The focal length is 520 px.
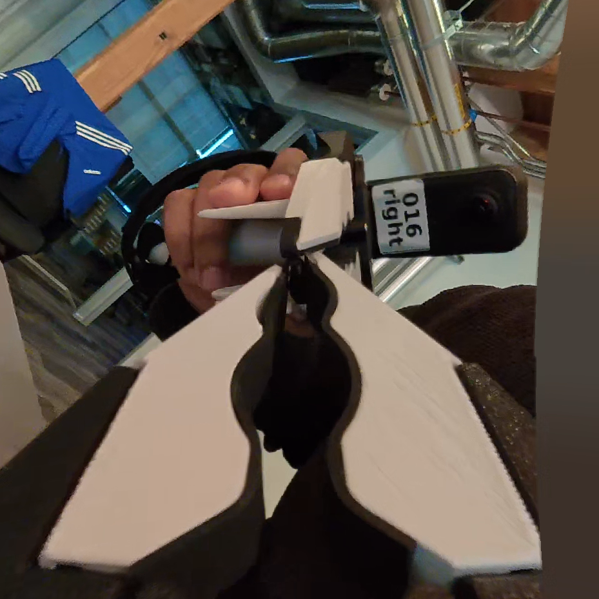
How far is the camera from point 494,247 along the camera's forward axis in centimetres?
27.0

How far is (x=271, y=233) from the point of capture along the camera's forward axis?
0.587ft

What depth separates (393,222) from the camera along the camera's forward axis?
0.295 metres

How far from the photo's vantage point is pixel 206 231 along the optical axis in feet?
0.809

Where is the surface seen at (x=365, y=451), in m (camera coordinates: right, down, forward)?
(0.010, 0.023, 0.078)

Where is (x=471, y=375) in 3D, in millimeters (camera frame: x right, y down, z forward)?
(31, 14, 94)

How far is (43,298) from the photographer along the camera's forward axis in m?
3.680

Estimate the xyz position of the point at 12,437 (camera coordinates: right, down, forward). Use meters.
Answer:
(-0.160, 0.078, 0.288)

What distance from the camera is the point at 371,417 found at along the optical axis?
84 millimetres

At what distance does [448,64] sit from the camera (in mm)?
2667

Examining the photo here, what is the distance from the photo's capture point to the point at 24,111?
207.3cm

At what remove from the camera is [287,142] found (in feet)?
13.836
